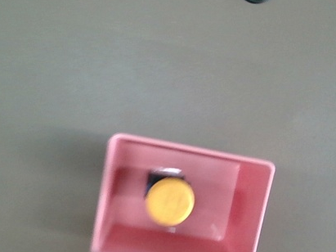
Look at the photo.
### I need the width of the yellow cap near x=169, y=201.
about 4.0 centimeters

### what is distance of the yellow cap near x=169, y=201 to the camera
about 25.9 centimeters

